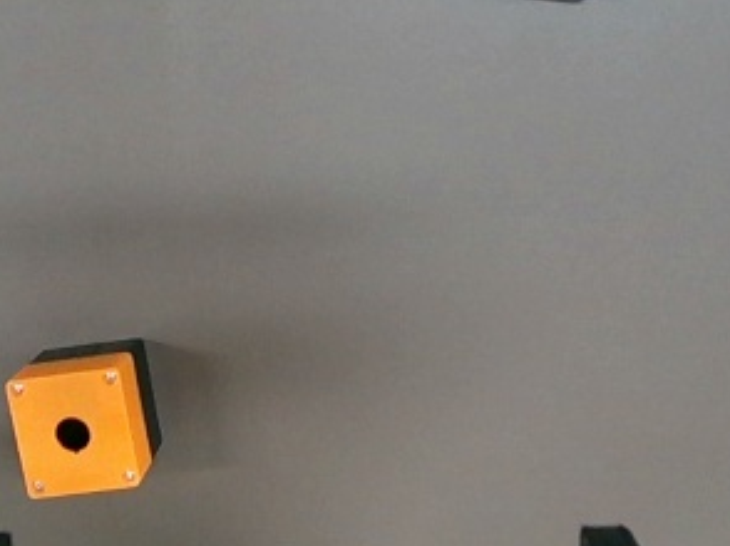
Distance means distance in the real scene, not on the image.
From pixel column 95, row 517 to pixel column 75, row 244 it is 194 mm.
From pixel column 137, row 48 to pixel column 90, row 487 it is 277 mm.
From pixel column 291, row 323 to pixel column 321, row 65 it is 171 mm.
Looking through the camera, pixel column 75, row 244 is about 635 mm away.
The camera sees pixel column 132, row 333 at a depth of 648 mm.
